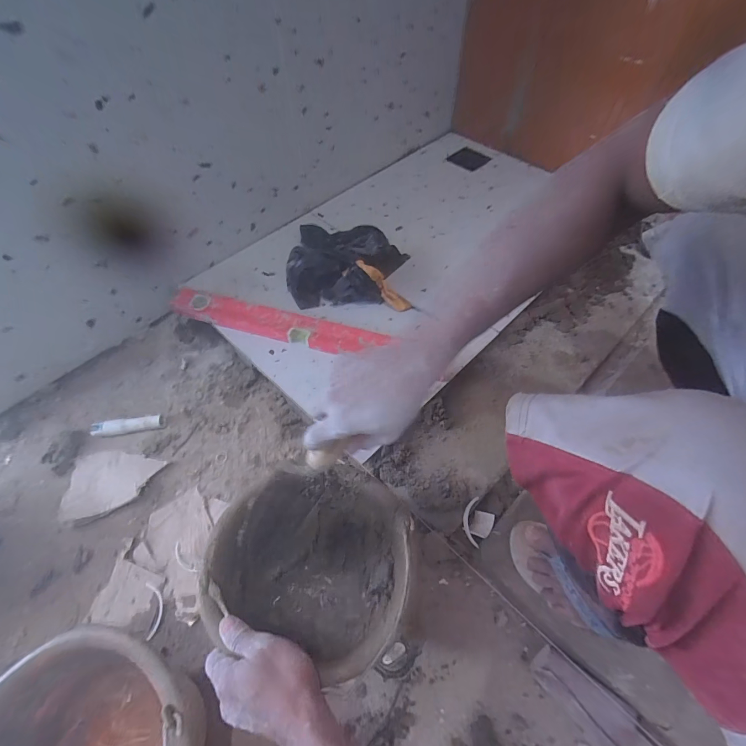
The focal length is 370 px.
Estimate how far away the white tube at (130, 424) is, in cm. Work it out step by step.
Edge pixels: (89, 431), (163, 422)
True size ≈ 14.8 cm
Apparent size = √((163 - 89)² + (431 - 422)²) = 75 px
Depth = focal length × true size / apparent size = 370 × 14.8 / 75 = 73.0 cm
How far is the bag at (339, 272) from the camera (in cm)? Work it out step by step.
Edge pixels: (287, 260), (406, 260)
True size ≈ 27.2 cm
Apparent size = 406 - 287 = 119 px
Depth = focal length × true size / apparent size = 370 × 27.2 / 119 = 84.6 cm
